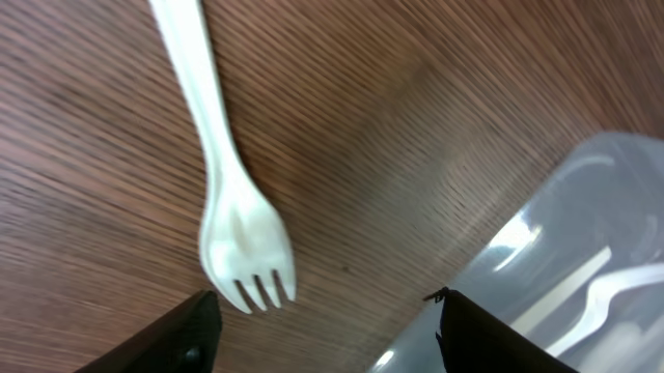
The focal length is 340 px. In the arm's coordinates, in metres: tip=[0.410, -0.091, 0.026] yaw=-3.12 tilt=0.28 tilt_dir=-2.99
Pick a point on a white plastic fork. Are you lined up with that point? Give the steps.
White plastic fork: pixel (243, 237)
Spot straight below the gripper: (303, 237)
Error right in the image ≈ -0.022 m
Error up in the image ≈ 0.004 m
Image right, in the arm's axes = (cos(yaw), sin(yaw)) = (cos(-3.12), sin(-3.12)) = (-1.000, -0.022)
Image up, in the arm's axes = (-sin(yaw), cos(yaw)) = (0.022, -1.000)
Move = error right * image right + error up * image up = -0.022 * (-1.000, -0.022) + 0.004 * (0.022, -1.000) = (0.022, -0.004) m
Target = tip + move = (0.410, -0.091) + (0.022, -0.004) = (0.432, -0.095) m
Length of the move = sqrt(0.022^2 + (-0.004)^2) = 0.022 m
Lined up (within 0.02 m)? 0.022 >= 0.02, so no
